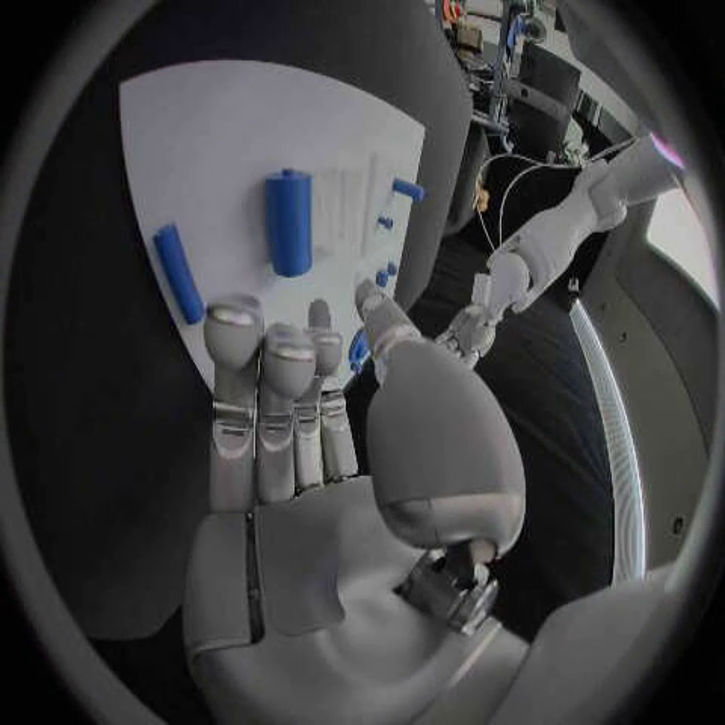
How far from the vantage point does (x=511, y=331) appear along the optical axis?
53.93 inches

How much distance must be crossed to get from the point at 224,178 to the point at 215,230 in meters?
0.03

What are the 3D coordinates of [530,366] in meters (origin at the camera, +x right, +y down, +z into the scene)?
(1.297, 0.025, 1.184)

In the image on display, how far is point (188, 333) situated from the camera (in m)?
0.11

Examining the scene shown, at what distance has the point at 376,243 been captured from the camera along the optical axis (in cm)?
28.0

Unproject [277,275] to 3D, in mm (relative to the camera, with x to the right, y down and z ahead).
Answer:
(-69, -60, 163)

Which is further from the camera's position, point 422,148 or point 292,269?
point 422,148

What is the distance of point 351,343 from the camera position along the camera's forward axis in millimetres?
358

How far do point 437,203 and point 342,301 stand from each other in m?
0.42

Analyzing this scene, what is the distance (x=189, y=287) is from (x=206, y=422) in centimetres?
10.7

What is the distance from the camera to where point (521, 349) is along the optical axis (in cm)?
126.8

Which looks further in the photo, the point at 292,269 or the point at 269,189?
the point at 292,269

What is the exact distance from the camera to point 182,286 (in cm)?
8.6

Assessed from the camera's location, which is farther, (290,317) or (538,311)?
(538,311)

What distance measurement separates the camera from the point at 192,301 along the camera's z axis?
0.10m

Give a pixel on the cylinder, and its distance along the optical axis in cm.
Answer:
(287, 222), 11.9 cm

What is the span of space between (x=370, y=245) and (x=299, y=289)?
129mm

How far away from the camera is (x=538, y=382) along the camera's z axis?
1.10 metres
